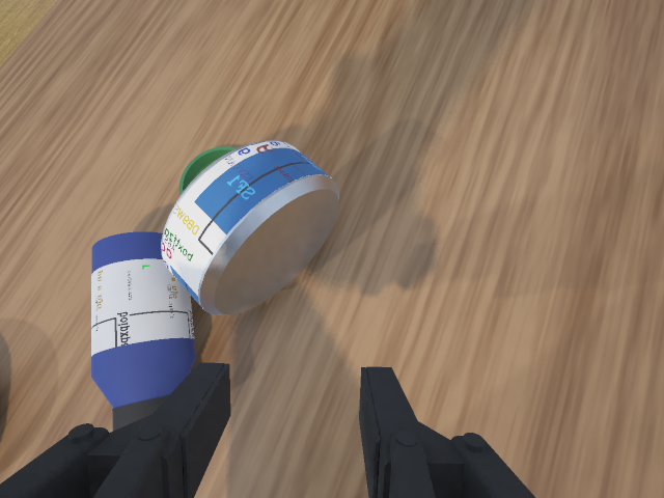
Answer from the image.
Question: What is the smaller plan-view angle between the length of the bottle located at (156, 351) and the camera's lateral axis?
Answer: 77 degrees

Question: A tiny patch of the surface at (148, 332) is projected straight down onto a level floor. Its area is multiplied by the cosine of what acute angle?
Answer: 35 degrees

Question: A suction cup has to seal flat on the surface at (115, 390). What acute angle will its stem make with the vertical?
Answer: 32 degrees

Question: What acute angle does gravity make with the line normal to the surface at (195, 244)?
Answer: 32 degrees

